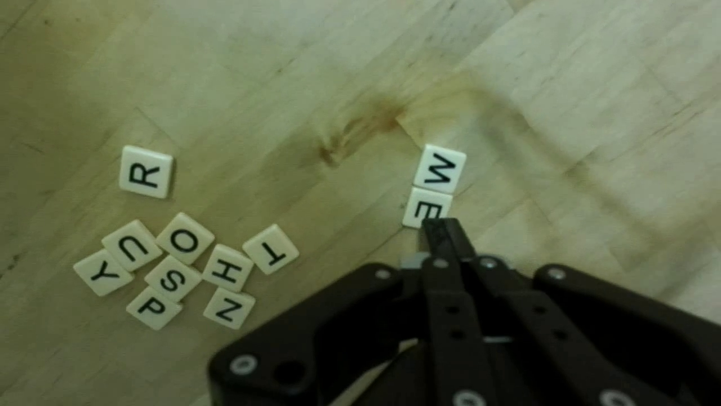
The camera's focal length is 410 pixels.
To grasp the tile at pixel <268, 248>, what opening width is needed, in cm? Just about 1.9 cm.
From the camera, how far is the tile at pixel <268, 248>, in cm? It's 18.5 cm away.
